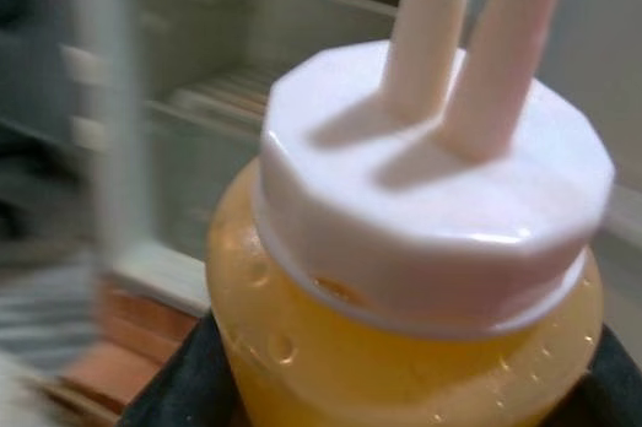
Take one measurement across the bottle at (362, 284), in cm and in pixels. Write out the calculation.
True span: about 4.6 cm
Opposite edges: (220, 325), (600, 217)
Span in pixels = sqrt((600 - 220)^2 + (325 - 217)^2) = 395 px
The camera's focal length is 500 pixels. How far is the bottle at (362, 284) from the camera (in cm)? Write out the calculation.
Distance from the camera = focal length * true span / span in pixels = 500 * 4.6 / 395 = 5.8 cm
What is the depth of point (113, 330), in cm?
81.3
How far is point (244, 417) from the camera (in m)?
0.064
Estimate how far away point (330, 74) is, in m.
0.064
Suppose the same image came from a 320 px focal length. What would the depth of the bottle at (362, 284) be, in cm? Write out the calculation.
Distance from the camera = focal length * true span / span in pixels = 320 * 4.6 / 395 = 3.7 cm
